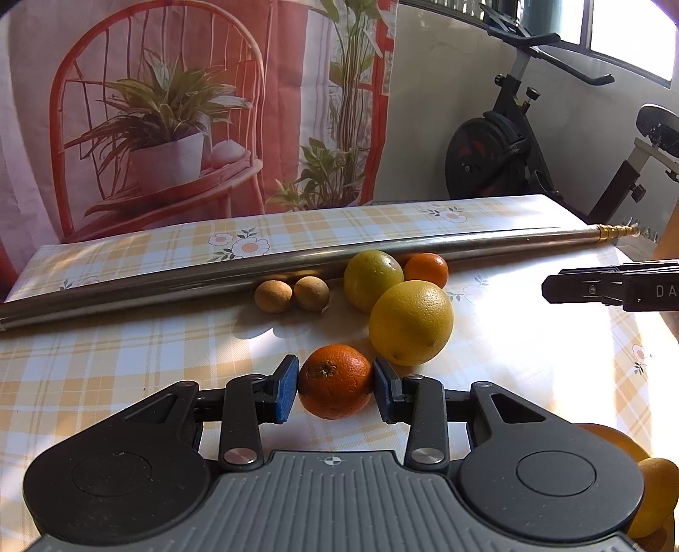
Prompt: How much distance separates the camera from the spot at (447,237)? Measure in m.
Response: 0.296 meters

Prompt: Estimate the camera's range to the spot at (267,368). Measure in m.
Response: 0.205 meters

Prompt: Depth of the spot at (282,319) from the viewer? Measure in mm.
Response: 241 millimeters

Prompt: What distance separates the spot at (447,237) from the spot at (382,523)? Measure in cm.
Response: 28.9 centimeters

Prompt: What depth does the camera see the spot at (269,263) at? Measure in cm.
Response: 25.1 centimeters

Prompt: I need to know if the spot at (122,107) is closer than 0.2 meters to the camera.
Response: No

